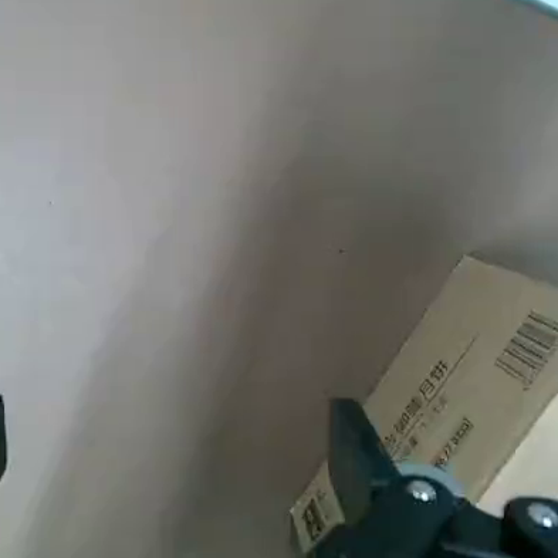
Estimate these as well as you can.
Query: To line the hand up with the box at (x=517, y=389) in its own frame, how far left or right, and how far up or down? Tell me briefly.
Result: Move 9.8 inches to the right and 4.2 inches down.
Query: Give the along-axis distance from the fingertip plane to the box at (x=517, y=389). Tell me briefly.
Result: 10.2 inches along the approach axis.
